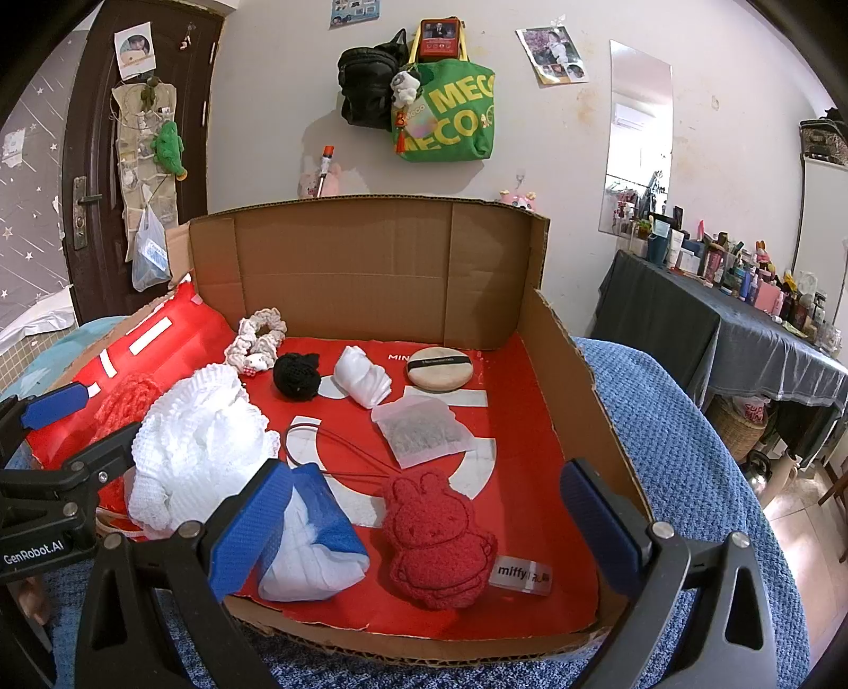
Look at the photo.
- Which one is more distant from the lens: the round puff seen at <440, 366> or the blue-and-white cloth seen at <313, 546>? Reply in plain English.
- The round puff lies farther out.
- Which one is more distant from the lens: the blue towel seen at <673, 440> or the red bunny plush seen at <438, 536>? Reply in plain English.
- The blue towel lies farther out.
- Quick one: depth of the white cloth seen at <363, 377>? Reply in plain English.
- 0.235 m or so.
